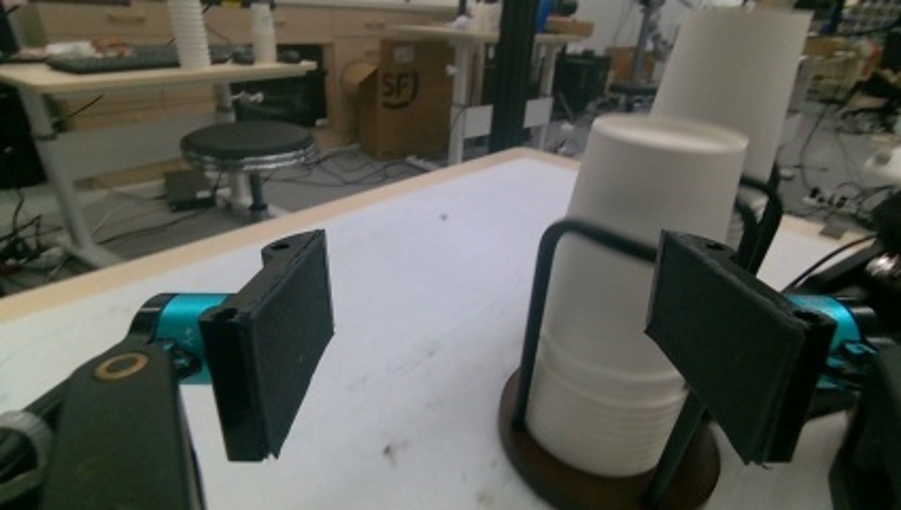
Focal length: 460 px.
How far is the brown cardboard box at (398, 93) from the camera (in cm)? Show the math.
Actual size ≈ 62.2 cm
Opposite edges: (398, 41), (398, 158)
Apparent size = 158 − 41 = 117 px
Distance from the camera = focal length × actual size ÷ apparent size = 460 × 62.2 ÷ 117 = 244.5 cm
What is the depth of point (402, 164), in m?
2.604
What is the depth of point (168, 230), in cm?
174.1
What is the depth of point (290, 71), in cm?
149.5
